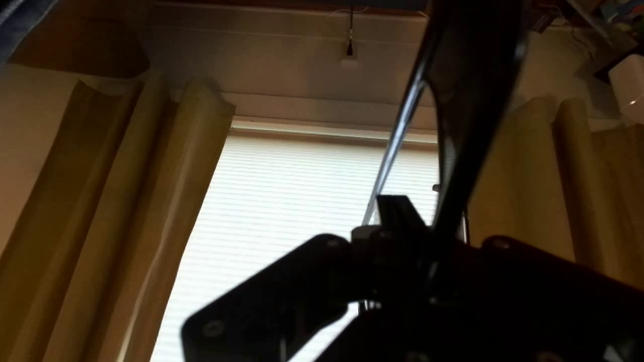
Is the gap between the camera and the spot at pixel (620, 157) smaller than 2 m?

Yes.

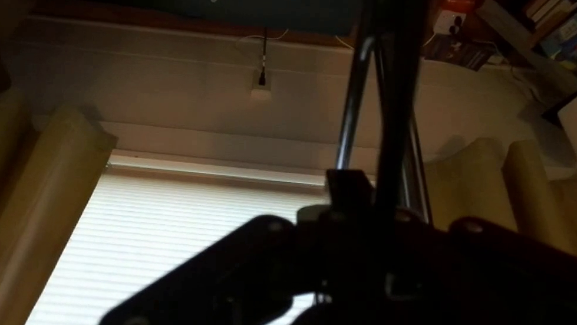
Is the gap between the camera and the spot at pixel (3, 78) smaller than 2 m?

Yes.

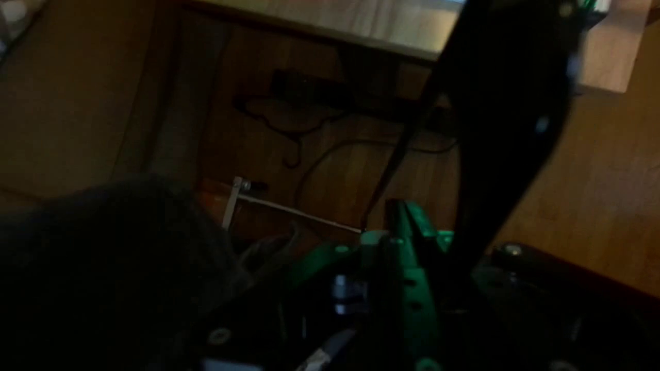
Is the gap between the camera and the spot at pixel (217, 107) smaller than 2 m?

Yes.

